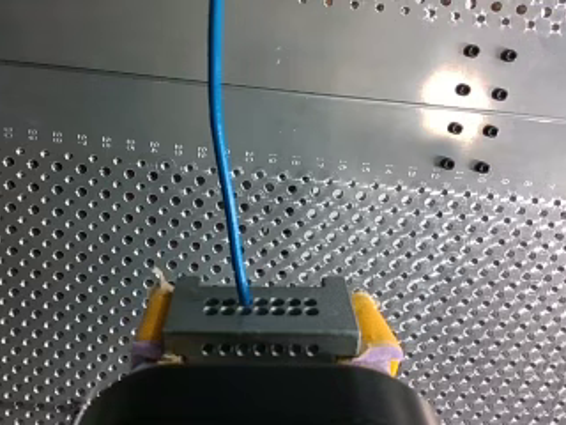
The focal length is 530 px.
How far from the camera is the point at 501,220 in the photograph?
0.478 m

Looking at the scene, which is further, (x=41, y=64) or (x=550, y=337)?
(x=550, y=337)

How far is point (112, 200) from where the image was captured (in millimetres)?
452

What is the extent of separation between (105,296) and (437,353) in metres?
0.317

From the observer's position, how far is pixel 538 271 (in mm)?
494

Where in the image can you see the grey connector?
[259,333]

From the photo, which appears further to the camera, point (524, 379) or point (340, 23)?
point (524, 379)

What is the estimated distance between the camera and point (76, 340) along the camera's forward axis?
19.19 inches

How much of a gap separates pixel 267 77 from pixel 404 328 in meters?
0.261

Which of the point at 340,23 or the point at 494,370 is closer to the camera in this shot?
the point at 340,23

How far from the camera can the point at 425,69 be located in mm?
438

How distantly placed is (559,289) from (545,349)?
0.062 metres

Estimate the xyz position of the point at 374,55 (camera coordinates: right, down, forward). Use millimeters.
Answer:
(72, -124, 432)

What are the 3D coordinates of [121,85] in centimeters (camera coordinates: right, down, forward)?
(-13.0, -10.2, 42.6)

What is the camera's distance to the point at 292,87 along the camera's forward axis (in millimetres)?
435

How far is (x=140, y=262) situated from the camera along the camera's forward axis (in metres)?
0.469

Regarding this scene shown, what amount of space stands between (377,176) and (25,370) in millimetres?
374

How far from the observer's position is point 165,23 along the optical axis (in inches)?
16.35
